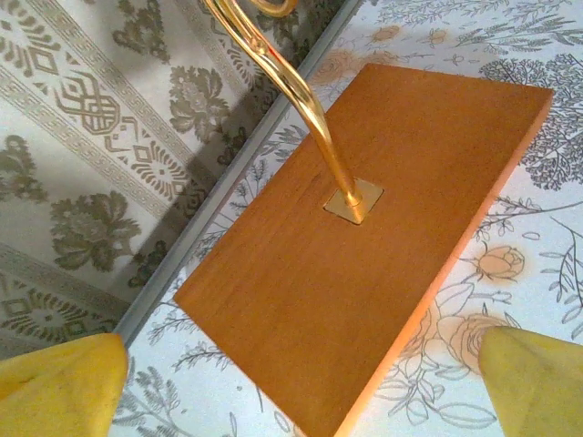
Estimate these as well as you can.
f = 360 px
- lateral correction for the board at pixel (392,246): Right: 4.6 cm.
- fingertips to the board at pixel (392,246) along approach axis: 8.1 cm.
